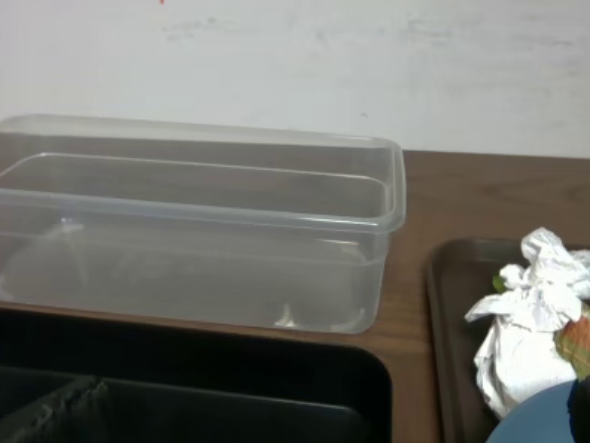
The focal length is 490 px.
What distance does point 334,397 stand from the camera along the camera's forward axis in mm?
279

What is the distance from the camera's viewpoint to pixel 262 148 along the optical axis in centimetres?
39.6

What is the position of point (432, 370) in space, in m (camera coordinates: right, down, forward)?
(0.089, 0.096, 0.303)

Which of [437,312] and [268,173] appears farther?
[268,173]

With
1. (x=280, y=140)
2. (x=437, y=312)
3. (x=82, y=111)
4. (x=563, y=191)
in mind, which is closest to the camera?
(x=437, y=312)

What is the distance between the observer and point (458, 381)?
0.958 ft

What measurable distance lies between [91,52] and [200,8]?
0.450 feet

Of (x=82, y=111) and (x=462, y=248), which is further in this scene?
(x=82, y=111)

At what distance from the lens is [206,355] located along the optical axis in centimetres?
28.5

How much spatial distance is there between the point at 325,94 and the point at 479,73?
0.177m

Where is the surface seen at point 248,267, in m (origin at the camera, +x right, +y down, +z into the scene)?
(-0.029, 0.029, 0.310)

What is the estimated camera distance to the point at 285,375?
0.918 feet

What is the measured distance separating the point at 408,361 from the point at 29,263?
0.860 ft

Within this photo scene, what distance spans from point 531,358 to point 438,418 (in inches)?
2.50

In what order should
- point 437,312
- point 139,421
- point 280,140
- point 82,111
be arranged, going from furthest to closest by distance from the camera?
point 82,111, point 280,140, point 437,312, point 139,421

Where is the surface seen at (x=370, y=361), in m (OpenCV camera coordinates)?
(0.041, 0.076, 0.258)

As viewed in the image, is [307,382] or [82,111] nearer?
[307,382]

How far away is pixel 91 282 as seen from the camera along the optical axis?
34.3cm

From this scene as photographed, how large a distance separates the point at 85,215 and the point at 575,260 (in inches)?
12.57

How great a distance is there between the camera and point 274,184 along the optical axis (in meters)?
0.410

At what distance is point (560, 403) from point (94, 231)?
0.935 ft

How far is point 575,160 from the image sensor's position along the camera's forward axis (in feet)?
1.901

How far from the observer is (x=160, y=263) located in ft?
1.052
